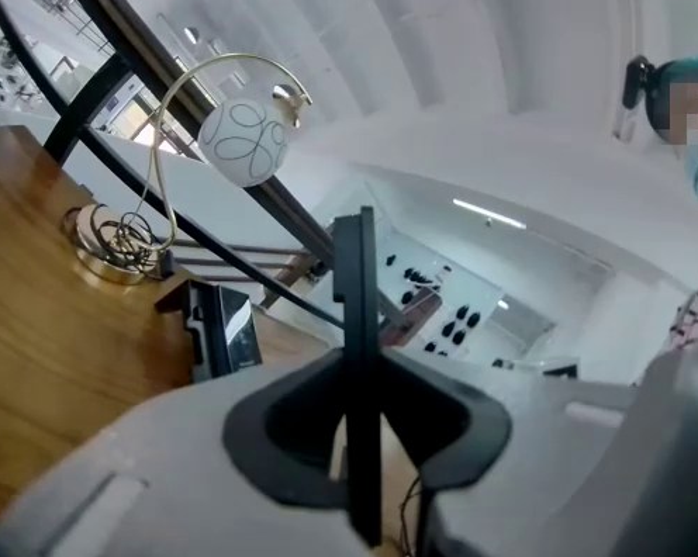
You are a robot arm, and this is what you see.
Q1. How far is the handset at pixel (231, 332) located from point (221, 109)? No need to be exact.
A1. I'd say 1 foot.

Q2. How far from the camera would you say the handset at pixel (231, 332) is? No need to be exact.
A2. Maybe 1 foot.

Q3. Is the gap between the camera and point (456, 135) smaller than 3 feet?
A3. no

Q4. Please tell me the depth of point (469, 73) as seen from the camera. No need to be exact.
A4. Approximately 6 feet.

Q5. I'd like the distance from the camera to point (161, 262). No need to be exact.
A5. I'd say 1 foot.

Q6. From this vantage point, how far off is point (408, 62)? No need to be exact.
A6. Roughly 7 feet.

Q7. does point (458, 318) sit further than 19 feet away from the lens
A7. no

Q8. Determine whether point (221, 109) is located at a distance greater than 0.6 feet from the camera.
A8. yes

